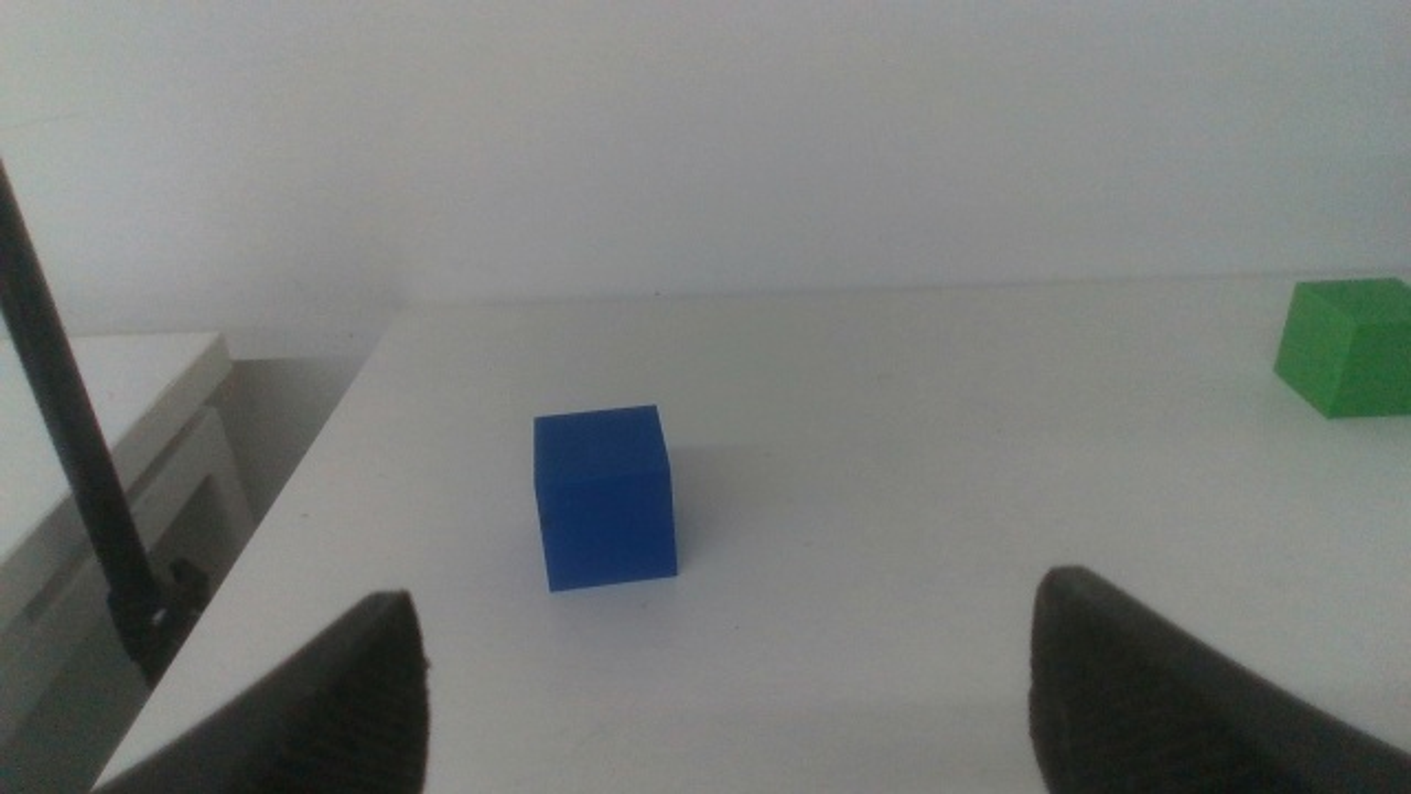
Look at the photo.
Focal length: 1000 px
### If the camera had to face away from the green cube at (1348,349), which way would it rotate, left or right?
left

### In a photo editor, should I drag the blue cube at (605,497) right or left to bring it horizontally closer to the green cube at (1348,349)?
right

